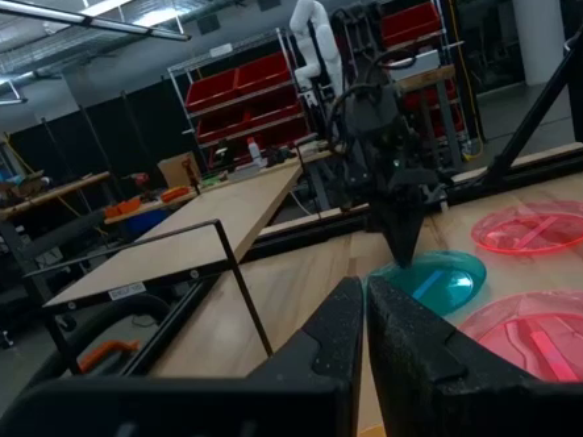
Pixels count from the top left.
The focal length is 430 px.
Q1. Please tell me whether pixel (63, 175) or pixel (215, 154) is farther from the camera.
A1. Pixel (63, 175) lies farther out.

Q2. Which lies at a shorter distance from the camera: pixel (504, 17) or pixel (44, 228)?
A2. Pixel (44, 228), it seems.

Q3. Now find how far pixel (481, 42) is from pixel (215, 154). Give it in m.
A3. I'd say 3.34 metres.

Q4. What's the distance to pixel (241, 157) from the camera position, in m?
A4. I'd say 3.44 metres.

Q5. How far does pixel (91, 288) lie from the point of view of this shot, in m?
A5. 0.42 metres.

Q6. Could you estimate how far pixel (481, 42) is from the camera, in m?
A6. It's 4.63 metres away.

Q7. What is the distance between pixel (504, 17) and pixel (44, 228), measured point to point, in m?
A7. Roughly 5.07 metres in a straight line.

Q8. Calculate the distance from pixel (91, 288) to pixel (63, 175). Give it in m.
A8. It's about 4.53 metres.

